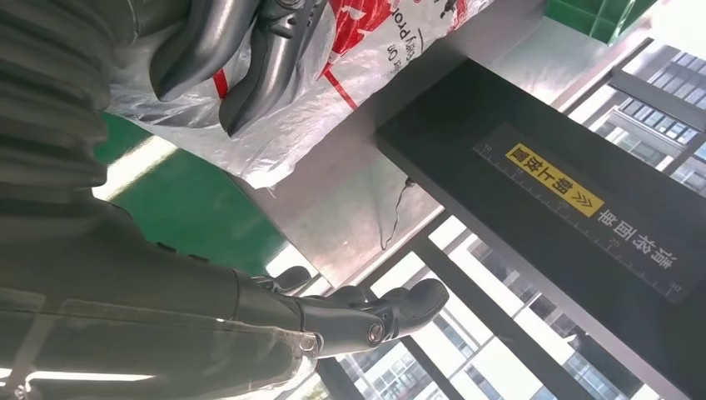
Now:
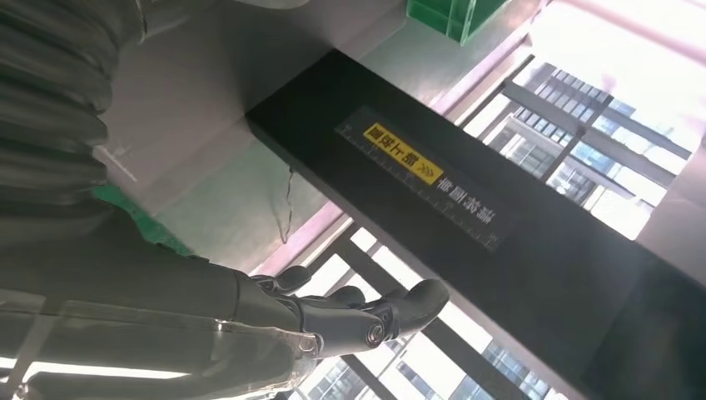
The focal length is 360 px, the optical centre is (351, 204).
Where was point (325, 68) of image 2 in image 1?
[459, 81]
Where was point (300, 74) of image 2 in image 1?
[432, 87]
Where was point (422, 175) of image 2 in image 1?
[578, 205]
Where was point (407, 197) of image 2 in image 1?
[561, 231]
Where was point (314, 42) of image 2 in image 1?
[450, 53]
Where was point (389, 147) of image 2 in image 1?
[536, 171]
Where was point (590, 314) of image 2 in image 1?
out of view
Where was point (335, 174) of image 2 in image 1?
[475, 200]
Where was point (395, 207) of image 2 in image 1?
[547, 241]
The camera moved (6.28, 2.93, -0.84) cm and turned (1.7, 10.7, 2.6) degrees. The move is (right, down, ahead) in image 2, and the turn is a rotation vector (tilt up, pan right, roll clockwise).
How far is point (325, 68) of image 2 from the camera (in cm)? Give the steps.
Same point in image 1: (459, 81)
Lens distortion: small
With the camera's turn undone = (459, 81) rotated by (-1.7, -10.7, -2.6) degrees = (383, 94)
Shift in x = 383 - 325 = 58 px
Pixels from centre = 383 - 351 = 32 px
Depth = (focal length · move right - pixels from centre · move ahead) / shift = (360 · 6.28 - 32 · (-0.84)) / 58 = (2260.8 - (-26.88)) / 58 = 2287.68 / 58 = 39.4 cm
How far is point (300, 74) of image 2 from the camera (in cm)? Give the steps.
Same point in image 1: (432, 87)
Lens distortion: small
With the camera's turn undone = (432, 87) rotated by (-1.7, -10.7, -2.6) degrees = (358, 99)
Shift in x = 358 - 300 = 58 px
Pixels from centre = 358 - 351 = 7 px
Depth = (focal length · move right - pixels from centre · move ahead) / shift = (360 · 6.28 - 7 · (-0.84)) / 58 = (2260.8 - (-5.88)) / 58 = 2266.68 / 58 = 39.1 cm
